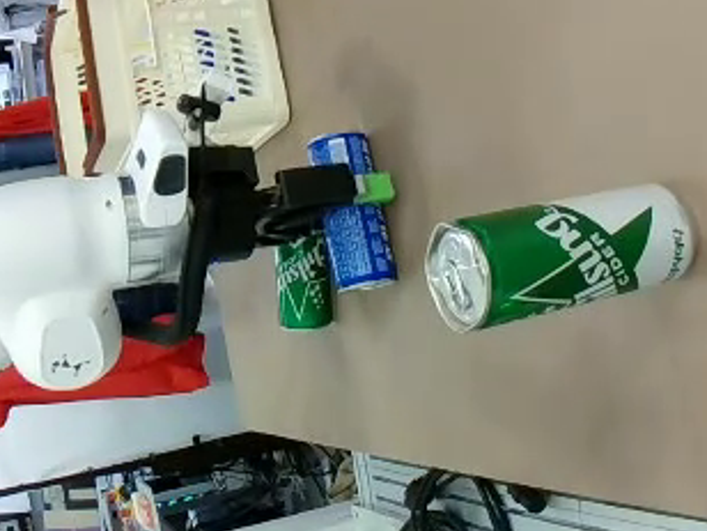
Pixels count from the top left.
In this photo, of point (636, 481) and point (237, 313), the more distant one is point (237, 313).
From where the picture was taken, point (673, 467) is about 0.438 m away.
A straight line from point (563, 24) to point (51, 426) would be 2.474 m long.
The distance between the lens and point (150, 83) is 0.805 m.
